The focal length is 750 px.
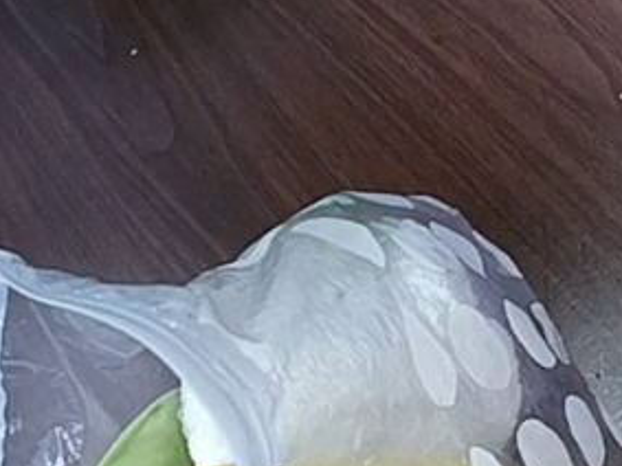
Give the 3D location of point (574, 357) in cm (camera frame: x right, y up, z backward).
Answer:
(12.3, -6.0, -33.3)

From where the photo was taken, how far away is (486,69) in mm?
382

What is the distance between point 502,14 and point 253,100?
0.487 ft

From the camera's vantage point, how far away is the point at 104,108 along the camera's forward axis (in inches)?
17.91

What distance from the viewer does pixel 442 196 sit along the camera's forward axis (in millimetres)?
372

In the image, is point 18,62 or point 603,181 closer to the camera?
point 603,181

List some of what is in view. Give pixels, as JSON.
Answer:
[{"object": "zipper strip", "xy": [60, 300]}, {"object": "dotted zip-top bag", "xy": [420, 365]}]

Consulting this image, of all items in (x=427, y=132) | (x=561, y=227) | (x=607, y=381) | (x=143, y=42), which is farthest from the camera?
(x=143, y=42)

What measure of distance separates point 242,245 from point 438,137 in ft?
0.387

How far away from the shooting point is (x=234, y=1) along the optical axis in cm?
44.5

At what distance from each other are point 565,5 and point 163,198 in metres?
0.250

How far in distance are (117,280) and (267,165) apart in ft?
0.356

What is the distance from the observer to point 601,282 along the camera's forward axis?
337 millimetres

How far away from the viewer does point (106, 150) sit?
1.462ft

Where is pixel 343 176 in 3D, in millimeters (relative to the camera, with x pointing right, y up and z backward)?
(17, 29, -392)

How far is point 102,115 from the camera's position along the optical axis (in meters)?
0.454

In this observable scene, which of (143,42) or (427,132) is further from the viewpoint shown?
(143,42)

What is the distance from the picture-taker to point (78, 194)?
17.46 inches
